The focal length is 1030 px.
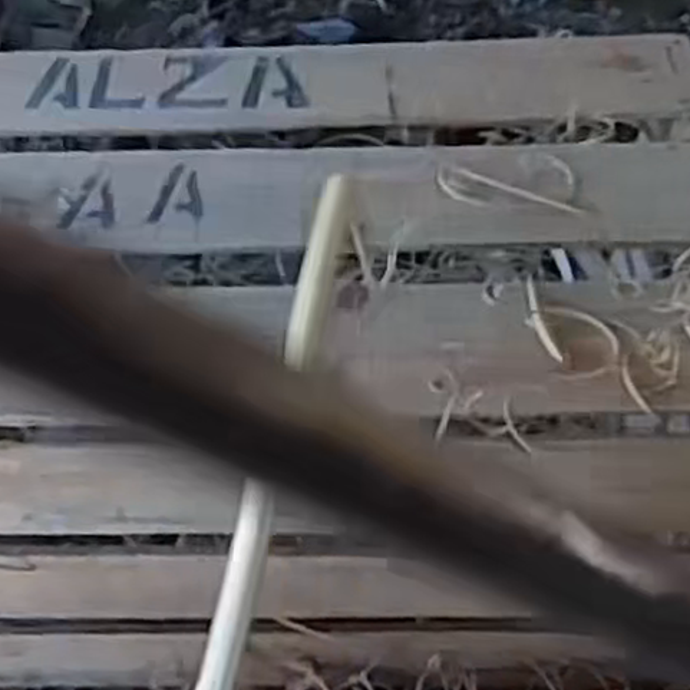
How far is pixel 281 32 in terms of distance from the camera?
1.419 m

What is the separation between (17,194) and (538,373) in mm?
345

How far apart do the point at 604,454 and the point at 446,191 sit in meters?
0.191

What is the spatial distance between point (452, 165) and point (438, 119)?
2.67 inches

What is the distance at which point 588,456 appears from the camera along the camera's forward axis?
556 mm

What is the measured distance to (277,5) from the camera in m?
1.444

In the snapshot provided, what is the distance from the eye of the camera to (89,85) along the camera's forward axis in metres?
0.729

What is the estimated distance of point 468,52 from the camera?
2.472ft

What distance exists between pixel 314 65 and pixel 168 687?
472 millimetres

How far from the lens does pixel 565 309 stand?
57.6cm

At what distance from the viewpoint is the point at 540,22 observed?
139.3 centimetres

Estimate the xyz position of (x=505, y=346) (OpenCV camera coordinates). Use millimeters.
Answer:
(87, -1, 569)

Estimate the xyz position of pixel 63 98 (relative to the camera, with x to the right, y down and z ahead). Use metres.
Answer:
(-0.204, -0.179, 0.720)

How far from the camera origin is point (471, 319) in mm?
576

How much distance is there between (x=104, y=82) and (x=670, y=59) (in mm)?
410

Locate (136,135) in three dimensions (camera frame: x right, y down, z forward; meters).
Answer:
(-0.145, -0.146, 0.696)

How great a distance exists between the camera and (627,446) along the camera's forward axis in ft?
1.818

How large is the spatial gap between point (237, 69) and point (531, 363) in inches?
12.77
